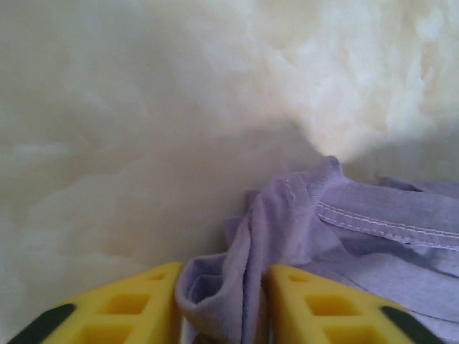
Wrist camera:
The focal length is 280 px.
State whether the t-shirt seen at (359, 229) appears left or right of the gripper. Right.
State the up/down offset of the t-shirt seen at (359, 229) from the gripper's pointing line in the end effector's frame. 0.1 centimetres up.
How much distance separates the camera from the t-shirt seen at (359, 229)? 11.5 centimetres.
